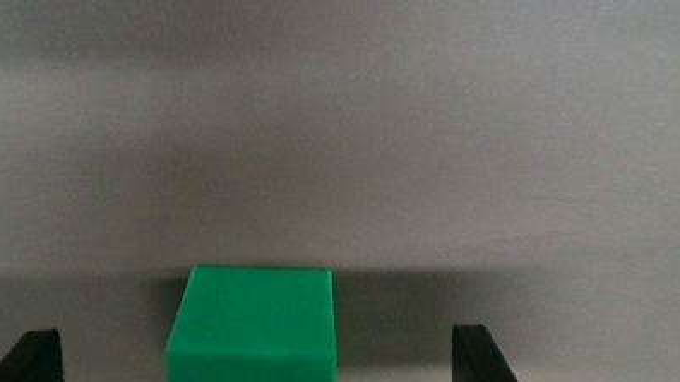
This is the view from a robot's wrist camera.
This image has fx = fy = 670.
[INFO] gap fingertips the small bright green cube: 32 mm.
